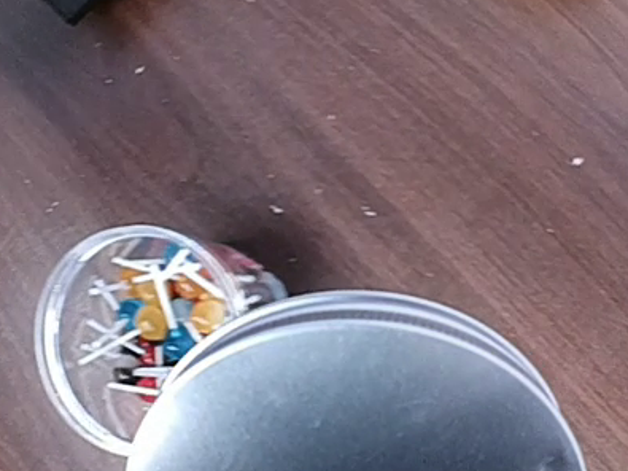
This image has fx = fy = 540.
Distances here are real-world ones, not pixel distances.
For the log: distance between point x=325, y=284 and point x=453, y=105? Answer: About 114 mm apart.
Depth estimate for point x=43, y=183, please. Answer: 303 mm or so.
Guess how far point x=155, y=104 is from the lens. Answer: Maybe 296 mm.
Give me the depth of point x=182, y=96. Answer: That's 294 mm.
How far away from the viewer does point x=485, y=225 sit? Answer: 261 mm, roughly.
